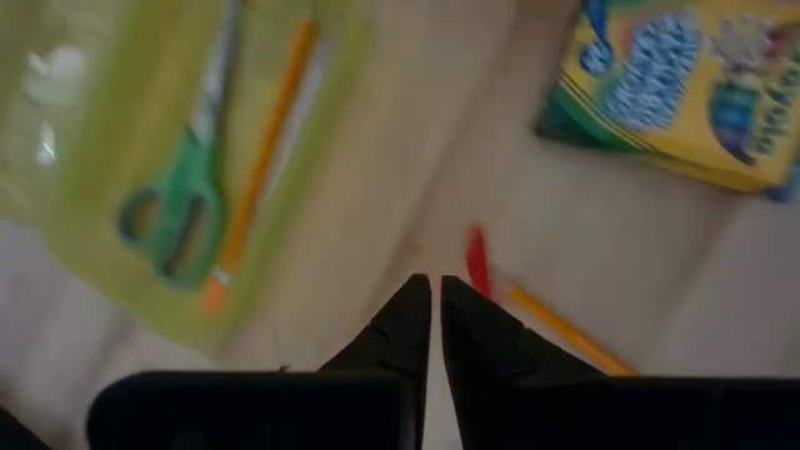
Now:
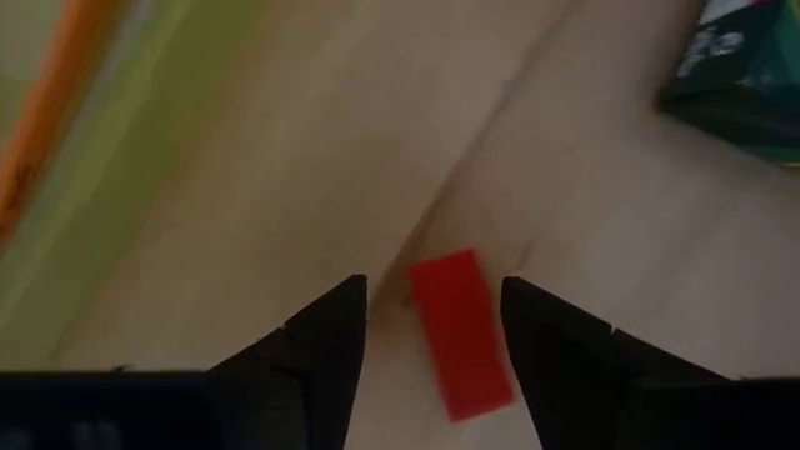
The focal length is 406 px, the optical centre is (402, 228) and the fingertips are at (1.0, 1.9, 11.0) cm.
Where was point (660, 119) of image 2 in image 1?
[540, 140]
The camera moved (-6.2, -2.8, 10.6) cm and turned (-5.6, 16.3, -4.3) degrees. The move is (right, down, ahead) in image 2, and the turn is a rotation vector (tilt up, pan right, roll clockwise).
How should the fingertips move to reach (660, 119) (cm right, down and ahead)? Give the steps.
Match in image 1: (540, 140)
Lens distortion: small
Without the rotation = (540, 140) rotated by (5.6, -16.3, 4.3) degrees = (429, 110)
Parallax in x = 429 - 660 = -231 px
Pixels from centre = 429 - 402 = 27 px
Depth = (focal length · move right - pixels from centre · move ahead) / parallax = (406 · (-6.2) - 27 · 10.6) / (-231) = (-2517.2 - 286.2) / (-231) = -2803.4 / (-231) = 12.1 cm
Right of the camera = (x - centre x) · depth / focal length = (660 - 402) · 12.1 / 406 = 7.7 cm
Down from the camera = (y - centre y) · depth / focal length = (119 - 228) · 12.1 / 406 = -3.2 cm
Offset = (right, down, depth) - fingertips = (7.7, -3.2, 12.1) - (1.0, 1.9, 11.0) = (6.7, -5.1, 1.1) cm
Between the fingers? no
